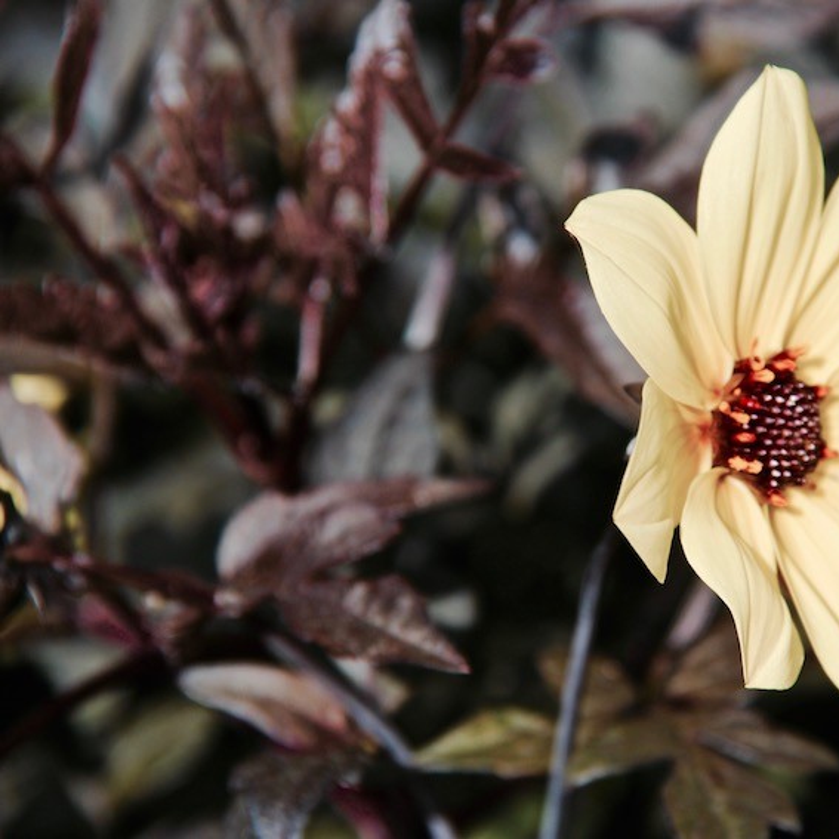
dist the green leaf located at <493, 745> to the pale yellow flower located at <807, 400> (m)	0.065
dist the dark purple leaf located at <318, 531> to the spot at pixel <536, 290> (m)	0.052
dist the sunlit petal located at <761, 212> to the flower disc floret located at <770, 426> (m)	0.032
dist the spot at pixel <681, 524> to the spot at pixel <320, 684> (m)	0.067
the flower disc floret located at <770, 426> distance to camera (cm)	26.1
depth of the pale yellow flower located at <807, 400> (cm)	26.6
